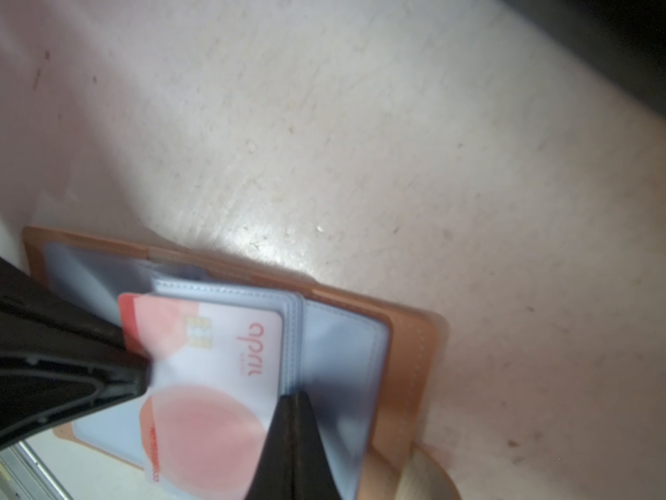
Say the depth of the sleeves seen at (x=338, y=346). Use a full sentence.
The sleeves seen at (x=338, y=346) is at a depth of 8.5 cm.
Check whether the distance from the camera to the spot at pixel (x=272, y=99) exceeds 10 cm.
no
I want to know how far the spot at pixel (x=450, y=35) is from the camera. Use a full sentence.
From where the picture was taken, the spot at pixel (x=450, y=35) is about 6.6 cm away.
Please tell me the depth of the spot at pixel (x=433, y=263) as seen from the camera. Use a full sentence.
The spot at pixel (x=433, y=263) lies at roughly 7.9 cm from the camera.
From the camera's point of view, which is nearer: the spot at pixel (x=581, y=228) or the spot at pixel (x=138, y=174)? Use a full sentence.
Of the spot at pixel (x=581, y=228) and the spot at pixel (x=138, y=174), nearest the camera position is the spot at pixel (x=581, y=228).
distance camera the spot at pixel (x=475, y=210)
Use a full sentence.
The range from the camera to the spot at pixel (x=475, y=210) is 7.3 cm.
From this vantage point, how far off is the spot at pixel (x=373, y=438)? Use a full sentence.
The spot at pixel (x=373, y=438) is at a depth of 9.0 cm.
What is the direct line distance between the sleeves seen at (x=338, y=346) and the spot at pixel (x=450, y=35)? Use a full sentence.
As the crow flies, the sleeves seen at (x=338, y=346) to the spot at pixel (x=450, y=35) is 7.8 cm.
